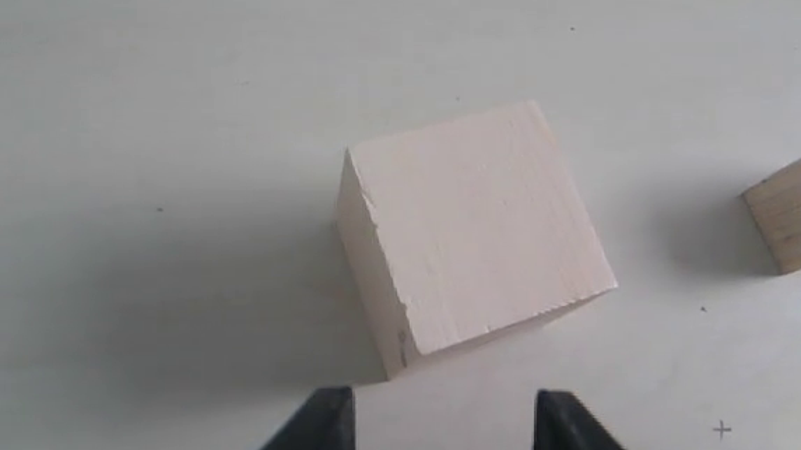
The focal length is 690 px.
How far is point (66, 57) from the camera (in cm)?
31.4
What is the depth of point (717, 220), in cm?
36.3
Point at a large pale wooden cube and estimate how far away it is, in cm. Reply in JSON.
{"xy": [467, 232], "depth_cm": 24.5}
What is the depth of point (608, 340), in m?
0.33
